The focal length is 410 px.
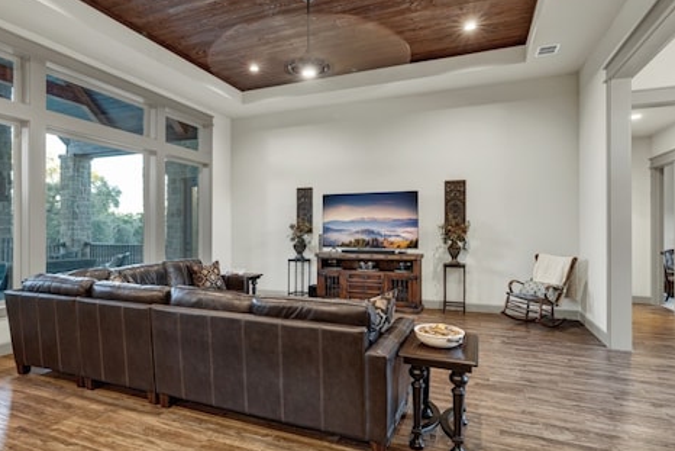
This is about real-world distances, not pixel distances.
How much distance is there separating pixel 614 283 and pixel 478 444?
9.46 ft

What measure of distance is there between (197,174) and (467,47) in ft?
15.4

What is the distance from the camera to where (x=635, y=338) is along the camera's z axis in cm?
493

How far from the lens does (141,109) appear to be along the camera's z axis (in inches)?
225

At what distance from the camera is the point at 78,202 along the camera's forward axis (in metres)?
4.80

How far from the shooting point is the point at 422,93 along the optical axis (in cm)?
640

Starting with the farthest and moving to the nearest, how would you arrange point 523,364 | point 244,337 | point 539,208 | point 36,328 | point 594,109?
point 539,208 → point 594,109 → point 523,364 → point 36,328 → point 244,337

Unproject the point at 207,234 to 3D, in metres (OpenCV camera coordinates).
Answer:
(-2.32, 0.15, 7.02)

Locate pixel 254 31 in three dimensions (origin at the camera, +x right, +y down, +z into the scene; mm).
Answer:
(-993, -2279, 4669)

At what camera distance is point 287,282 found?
23.5 ft

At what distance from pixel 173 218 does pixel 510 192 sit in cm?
515

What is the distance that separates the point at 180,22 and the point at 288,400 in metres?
4.17

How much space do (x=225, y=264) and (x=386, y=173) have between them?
3.38m

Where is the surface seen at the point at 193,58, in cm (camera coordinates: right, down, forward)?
(-202, -232, 547)

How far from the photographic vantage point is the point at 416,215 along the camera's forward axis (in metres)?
6.43

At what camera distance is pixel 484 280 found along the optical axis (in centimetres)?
618

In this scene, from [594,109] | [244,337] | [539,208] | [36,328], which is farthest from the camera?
[539,208]

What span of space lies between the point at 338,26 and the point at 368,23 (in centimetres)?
35

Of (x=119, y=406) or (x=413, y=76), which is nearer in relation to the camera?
(x=119, y=406)

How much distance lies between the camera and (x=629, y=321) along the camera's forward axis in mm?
4400

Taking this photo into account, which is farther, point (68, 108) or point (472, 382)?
point (68, 108)

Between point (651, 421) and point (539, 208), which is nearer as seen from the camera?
point (651, 421)

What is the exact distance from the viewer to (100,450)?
2260 millimetres
